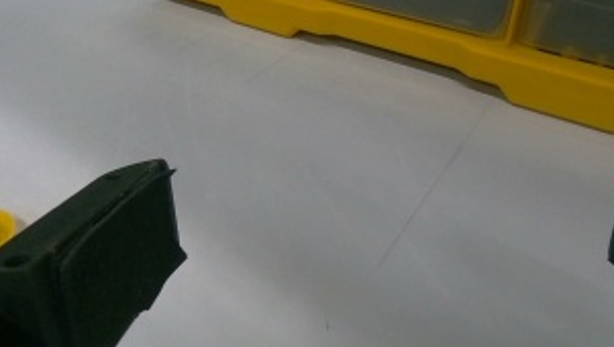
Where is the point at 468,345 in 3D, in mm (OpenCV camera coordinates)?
(49, 52, 130)

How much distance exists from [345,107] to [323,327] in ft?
0.39

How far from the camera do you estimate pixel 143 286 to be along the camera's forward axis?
0.257ft

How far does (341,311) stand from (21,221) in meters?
0.13

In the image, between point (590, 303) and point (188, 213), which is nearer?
point (590, 303)

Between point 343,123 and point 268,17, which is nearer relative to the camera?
point 343,123

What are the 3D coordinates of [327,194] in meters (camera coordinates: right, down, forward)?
(0.009, 0.009, 0.181)

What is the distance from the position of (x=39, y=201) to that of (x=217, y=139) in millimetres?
74

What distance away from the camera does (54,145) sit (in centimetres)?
21.7

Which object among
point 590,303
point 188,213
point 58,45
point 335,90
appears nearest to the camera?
point 590,303

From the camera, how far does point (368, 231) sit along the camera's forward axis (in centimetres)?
16.5

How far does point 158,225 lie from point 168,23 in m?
0.26

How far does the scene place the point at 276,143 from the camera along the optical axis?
0.21m

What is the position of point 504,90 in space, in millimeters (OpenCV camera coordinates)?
(99, -41, 211)

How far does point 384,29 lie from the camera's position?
237mm

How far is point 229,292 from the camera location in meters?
0.15

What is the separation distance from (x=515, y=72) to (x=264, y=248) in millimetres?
142

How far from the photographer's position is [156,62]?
27.0 cm

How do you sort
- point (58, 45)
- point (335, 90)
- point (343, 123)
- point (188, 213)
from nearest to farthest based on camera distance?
1. point (188, 213)
2. point (343, 123)
3. point (335, 90)
4. point (58, 45)

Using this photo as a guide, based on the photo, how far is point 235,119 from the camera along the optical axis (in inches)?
8.75

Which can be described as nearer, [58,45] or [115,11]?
[58,45]

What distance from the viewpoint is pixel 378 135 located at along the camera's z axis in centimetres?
20.5

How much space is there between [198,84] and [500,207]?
16.9cm
